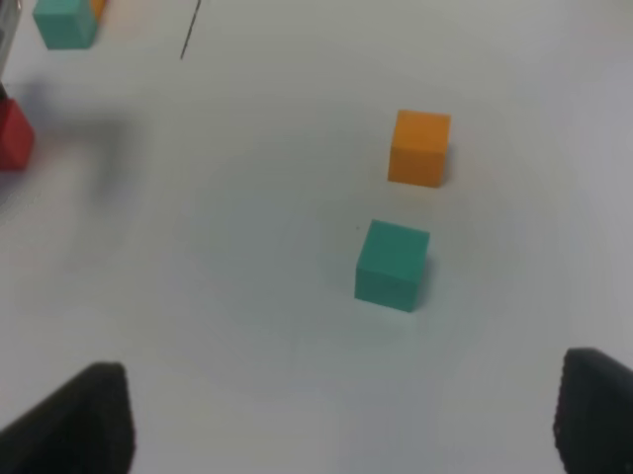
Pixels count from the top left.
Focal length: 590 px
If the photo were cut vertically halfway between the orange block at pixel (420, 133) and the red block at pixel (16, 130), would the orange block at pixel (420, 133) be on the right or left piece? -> Right
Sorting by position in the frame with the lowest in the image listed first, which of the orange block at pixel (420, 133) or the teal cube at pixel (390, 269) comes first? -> The teal cube
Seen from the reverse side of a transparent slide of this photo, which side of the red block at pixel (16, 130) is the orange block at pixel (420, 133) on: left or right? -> Left
